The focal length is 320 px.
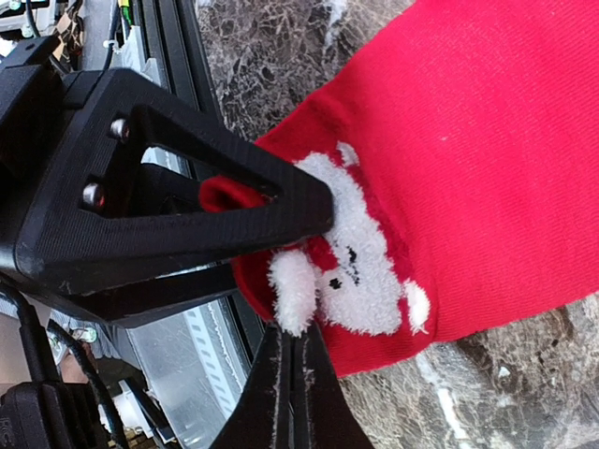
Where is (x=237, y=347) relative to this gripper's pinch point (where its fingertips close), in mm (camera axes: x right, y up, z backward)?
(-34, -47, -110)

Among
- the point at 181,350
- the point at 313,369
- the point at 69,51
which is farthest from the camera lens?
the point at 69,51

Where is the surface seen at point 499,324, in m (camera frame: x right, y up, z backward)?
(0.051, -0.024, -0.065)

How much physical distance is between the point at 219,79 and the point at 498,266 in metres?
0.138

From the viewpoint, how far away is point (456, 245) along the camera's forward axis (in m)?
0.070

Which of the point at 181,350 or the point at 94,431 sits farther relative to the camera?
the point at 181,350

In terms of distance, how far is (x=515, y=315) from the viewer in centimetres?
6.2

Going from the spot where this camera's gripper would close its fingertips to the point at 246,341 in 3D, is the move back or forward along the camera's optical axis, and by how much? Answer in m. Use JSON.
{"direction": "forward", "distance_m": 0.102}

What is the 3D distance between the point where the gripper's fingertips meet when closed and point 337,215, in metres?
0.037

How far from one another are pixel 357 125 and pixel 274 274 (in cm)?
4.6

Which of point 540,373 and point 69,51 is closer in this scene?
point 540,373

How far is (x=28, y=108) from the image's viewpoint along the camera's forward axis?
2.27 inches

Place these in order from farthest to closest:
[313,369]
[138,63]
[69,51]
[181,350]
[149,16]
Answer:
[69,51], [181,350], [138,63], [149,16], [313,369]

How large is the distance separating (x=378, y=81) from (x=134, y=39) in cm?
23.2

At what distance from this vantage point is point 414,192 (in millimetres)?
76

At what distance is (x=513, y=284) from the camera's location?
0.201ft

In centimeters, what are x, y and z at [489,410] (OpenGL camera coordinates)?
(6.4, -5.9, -7.7)

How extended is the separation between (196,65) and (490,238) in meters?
0.160

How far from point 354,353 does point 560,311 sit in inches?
2.38

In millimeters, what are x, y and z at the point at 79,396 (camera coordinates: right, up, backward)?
(-60, -49, -69)

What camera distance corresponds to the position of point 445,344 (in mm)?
87

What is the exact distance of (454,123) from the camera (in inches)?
2.54

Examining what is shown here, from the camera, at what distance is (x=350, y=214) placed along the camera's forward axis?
0.089 metres

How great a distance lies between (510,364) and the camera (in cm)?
7.1

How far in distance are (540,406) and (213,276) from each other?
0.112 meters

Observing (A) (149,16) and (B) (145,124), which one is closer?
(B) (145,124)

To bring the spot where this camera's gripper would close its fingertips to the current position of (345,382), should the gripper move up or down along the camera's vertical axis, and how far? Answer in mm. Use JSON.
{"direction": "down", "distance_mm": 37}
